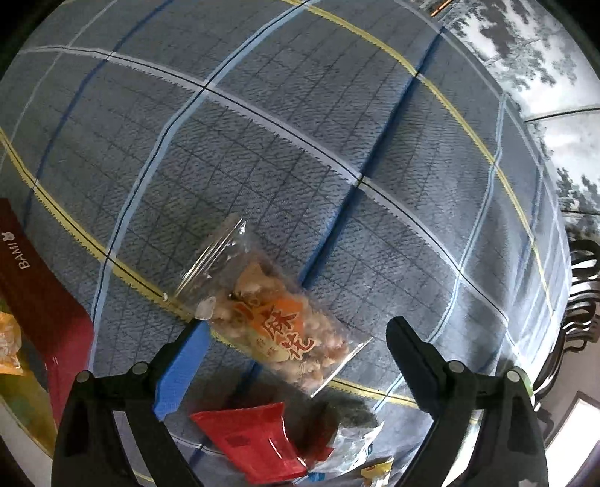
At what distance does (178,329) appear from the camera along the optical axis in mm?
108

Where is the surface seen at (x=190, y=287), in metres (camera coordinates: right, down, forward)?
(-0.055, 0.021, 0.105)

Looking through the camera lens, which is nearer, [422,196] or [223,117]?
[223,117]

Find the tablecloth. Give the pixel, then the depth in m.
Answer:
(300, 150), 0.113 m

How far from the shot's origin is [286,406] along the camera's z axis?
123 millimetres

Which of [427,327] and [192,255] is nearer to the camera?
[192,255]

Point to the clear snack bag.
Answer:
[270, 326]

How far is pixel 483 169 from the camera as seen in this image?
14.0 centimetres

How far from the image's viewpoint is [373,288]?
0.415ft

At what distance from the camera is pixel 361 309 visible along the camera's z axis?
126 millimetres

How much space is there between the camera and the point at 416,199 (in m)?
0.13

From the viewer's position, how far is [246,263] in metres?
0.10

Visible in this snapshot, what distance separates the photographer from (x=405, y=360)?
7.9cm

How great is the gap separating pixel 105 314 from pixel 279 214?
0.12 m

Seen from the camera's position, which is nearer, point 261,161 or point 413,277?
point 261,161

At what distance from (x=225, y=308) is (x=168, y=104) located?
0.12 metres

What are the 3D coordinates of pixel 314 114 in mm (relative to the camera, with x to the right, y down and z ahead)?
(8, -71, 113)

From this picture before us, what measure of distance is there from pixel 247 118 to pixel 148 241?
82 mm

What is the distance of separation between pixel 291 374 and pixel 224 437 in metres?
0.07
